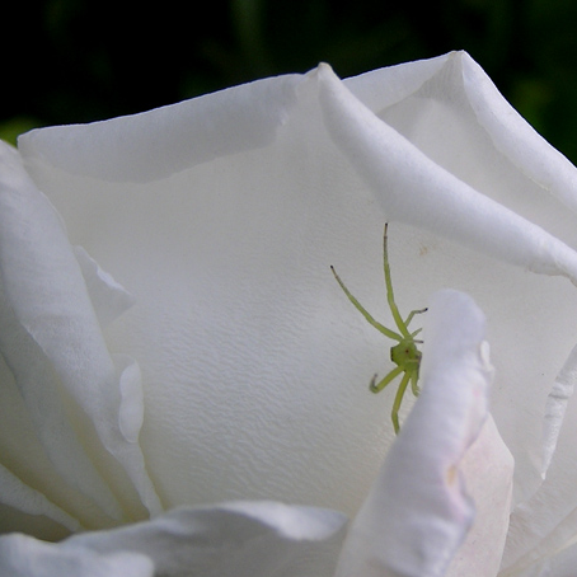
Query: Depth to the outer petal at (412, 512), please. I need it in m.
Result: roughly 0.113 meters
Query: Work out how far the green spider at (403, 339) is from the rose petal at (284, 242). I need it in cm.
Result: roughly 1.3 centimeters
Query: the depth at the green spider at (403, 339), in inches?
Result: roughly 5.1 inches
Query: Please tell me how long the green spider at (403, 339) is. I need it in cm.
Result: roughly 1.7 centimeters
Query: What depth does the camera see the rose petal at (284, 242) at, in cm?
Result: roughly 13.1 centimeters
